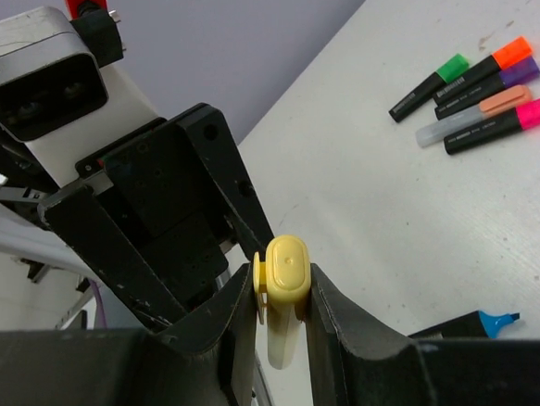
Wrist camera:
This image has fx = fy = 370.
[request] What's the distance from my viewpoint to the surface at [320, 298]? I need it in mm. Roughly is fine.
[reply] 99 millimeters.
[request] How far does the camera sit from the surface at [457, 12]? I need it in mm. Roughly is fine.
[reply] 487 millimeters.
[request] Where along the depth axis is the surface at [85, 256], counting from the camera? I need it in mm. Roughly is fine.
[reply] 157 millimeters.
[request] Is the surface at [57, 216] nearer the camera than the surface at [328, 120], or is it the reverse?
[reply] The surface at [57, 216].
